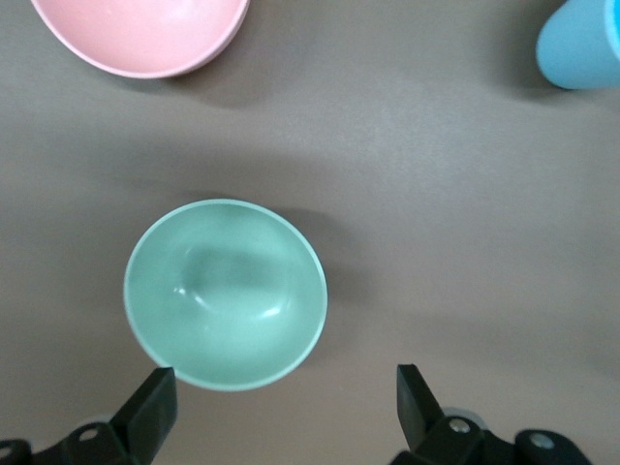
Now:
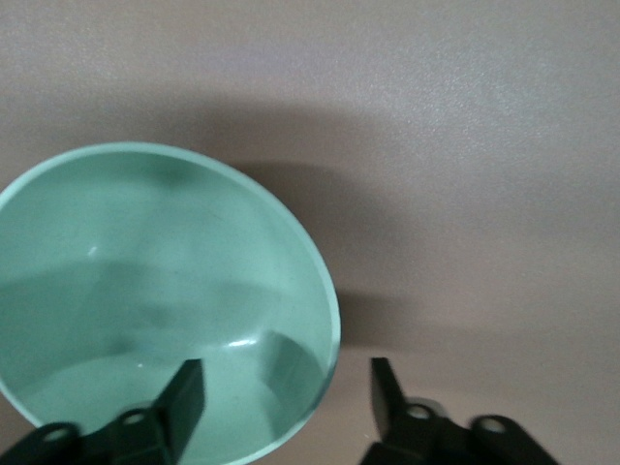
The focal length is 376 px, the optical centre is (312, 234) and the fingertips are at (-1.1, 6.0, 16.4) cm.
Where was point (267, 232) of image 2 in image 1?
[283, 238]
